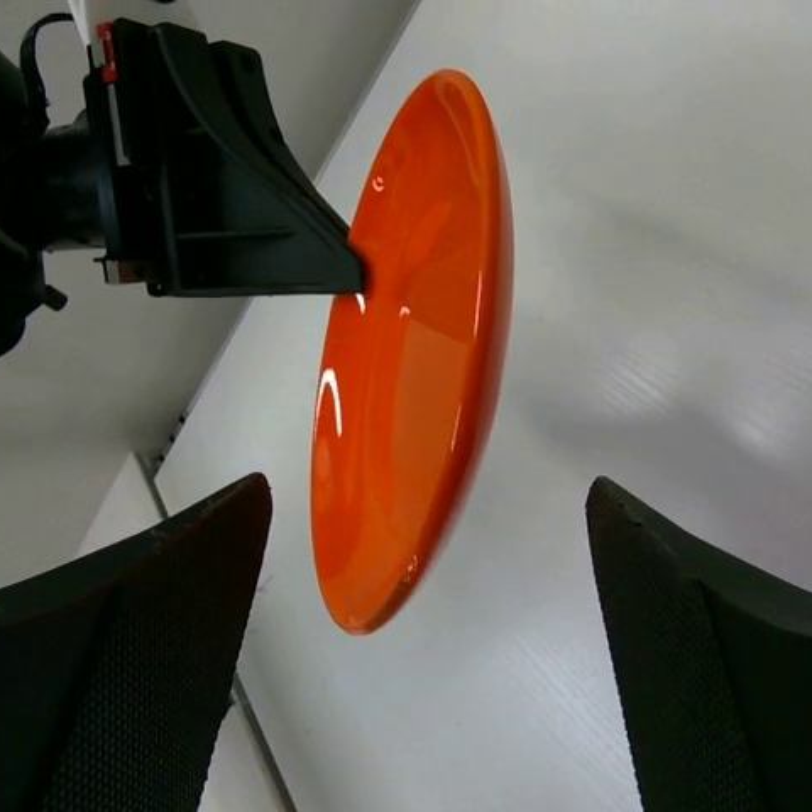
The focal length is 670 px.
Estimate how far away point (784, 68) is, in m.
0.398
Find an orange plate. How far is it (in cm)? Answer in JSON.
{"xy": [413, 359], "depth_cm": 21.3}
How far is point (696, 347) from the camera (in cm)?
39.0
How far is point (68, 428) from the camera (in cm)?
78.0
